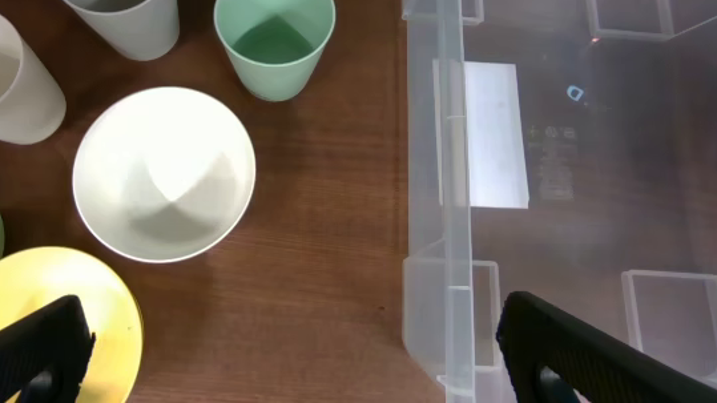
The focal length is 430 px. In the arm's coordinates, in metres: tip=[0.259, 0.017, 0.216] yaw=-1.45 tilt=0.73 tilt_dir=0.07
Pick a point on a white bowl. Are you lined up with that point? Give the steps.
White bowl: at (166, 162)
Going straight down, the gripper lands at: (282, 295)
Gap right in the picture: about -0.090 m
Gap up in the picture: about 0.098 m
Picture right, in the arm's axes = (cos(yaw), sin(yaw)) = (cos(-1.45), sin(-1.45)) = (0.121, -0.993)
Picture up, in the arm's axes = (-sin(yaw), cos(yaw)) = (0.993, 0.121)
Move = gap right * picture right + gap up * picture up = -0.090 * (0.121, -0.993) + 0.098 * (0.993, 0.121) = (0.086, 0.101) m
Goal = tip + move = (0.259, 0.017) + (0.086, 0.101) = (0.345, 0.118) m
Length of the move = sqrt(0.086^2 + 0.101^2) = 0.133 m
Lined up (within 0.02 m)? 0.133 >= 0.02, so no
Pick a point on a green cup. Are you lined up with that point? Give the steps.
Green cup: at (276, 9)
Going straight down, the gripper lands at: (282, 295)
Gap right in the picture: about -0.009 m
Gap up in the picture: about 0.210 m
Picture right, in the arm's axes = (cos(yaw), sin(yaw)) = (cos(-1.45), sin(-1.45)) = (0.121, -0.993)
Picture up, in the arm's axes = (-sin(yaw), cos(yaw)) = (0.993, 0.121)
Move = gap right * picture right + gap up * picture up = -0.009 * (0.121, -0.993) + 0.210 * (0.993, 0.121) = (0.207, 0.034) m
Goal = tip + move = (0.259, 0.017) + (0.207, 0.034) = (0.466, 0.051) m
Length of the move = sqrt(0.207^2 + 0.034^2) = 0.210 m
Lined up (within 0.02 m)? 0.210 >= 0.02, so no
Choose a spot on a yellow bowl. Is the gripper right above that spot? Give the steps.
Yellow bowl: at (48, 271)
Going straight down, the gripper lands at: (282, 295)
Gap right in the picture: about -0.156 m
Gap up in the picture: about 0.015 m
Picture right, in the arm's axes = (cos(yaw), sin(yaw)) = (cos(-1.45), sin(-1.45)) = (0.121, -0.993)
Picture up, in the arm's axes = (-sin(yaw), cos(yaw)) = (0.993, 0.121)
Move = gap right * picture right + gap up * picture up = -0.156 * (0.121, -0.993) + 0.015 * (0.993, 0.121) = (-0.004, 0.157) m
Goal = tip + move = (0.259, 0.017) + (-0.004, 0.157) = (0.255, 0.174) m
Length of the move = sqrt((-0.004)^2 + 0.157^2) = 0.157 m
Lined up (within 0.02 m)? 0.157 >= 0.02, so no
